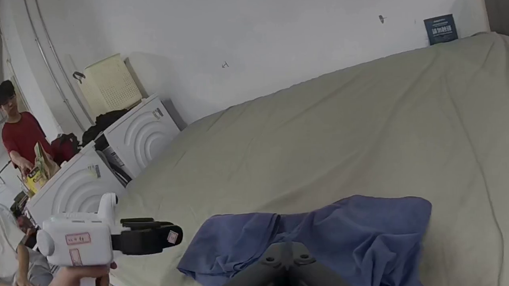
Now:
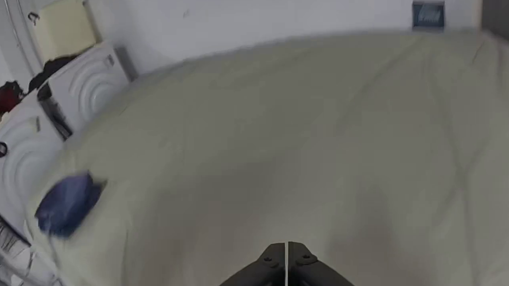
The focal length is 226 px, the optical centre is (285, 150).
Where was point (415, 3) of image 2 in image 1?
[427, 21]
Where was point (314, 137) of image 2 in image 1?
[356, 156]
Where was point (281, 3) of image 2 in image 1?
[308, 44]
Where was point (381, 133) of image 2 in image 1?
[410, 144]
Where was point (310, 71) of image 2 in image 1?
[345, 103]
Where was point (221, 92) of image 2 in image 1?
[271, 131]
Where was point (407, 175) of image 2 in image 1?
[433, 172]
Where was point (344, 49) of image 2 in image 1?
[371, 78]
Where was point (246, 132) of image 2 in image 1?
[300, 160]
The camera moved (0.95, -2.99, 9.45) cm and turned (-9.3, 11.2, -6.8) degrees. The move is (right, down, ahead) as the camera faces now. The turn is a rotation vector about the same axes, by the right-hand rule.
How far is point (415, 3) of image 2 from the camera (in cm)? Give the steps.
Same point in image 1: (427, 21)
Lens distortion: too large to triangulate
Depth ≈ 82.7 cm
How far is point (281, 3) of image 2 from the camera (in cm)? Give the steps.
Same point in image 1: (308, 44)
Lens distortion: too large to triangulate
Depth ≈ 97.7 cm
